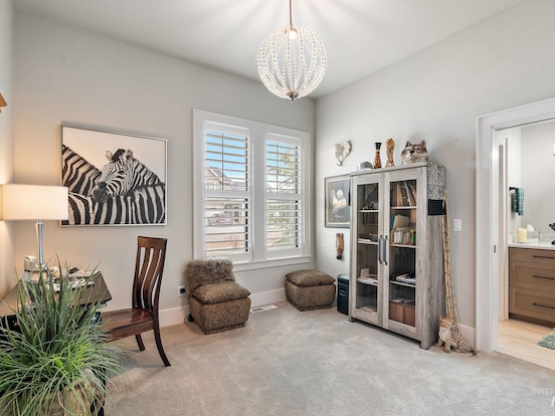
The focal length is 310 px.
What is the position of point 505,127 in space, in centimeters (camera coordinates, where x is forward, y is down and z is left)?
(276, -72, -204)

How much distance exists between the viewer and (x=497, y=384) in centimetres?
228

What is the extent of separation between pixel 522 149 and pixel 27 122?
5704mm

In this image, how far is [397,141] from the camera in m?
3.65

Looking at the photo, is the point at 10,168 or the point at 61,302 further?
the point at 10,168

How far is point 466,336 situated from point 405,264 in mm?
854

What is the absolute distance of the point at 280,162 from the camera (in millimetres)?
4480

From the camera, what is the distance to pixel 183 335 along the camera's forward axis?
3256mm

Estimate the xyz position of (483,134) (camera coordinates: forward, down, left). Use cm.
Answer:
(289, -69, -193)

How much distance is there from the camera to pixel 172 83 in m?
3.62

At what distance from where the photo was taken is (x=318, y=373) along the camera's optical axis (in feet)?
8.08

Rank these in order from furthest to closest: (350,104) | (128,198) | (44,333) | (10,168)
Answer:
(350,104)
(128,198)
(10,168)
(44,333)

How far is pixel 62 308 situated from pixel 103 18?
2790 millimetres

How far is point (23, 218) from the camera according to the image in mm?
2299

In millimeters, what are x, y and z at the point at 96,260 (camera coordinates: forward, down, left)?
(3142, 528, 1808)

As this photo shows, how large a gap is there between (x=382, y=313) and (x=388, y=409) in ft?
4.52

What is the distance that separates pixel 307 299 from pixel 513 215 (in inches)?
114

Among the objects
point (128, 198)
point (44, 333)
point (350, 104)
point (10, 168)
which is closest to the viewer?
point (44, 333)

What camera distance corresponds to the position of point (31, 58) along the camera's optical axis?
9.45 ft

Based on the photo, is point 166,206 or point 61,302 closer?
point 61,302

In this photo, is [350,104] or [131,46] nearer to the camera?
[131,46]

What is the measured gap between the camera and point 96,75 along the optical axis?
318cm

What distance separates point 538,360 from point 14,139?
196 inches
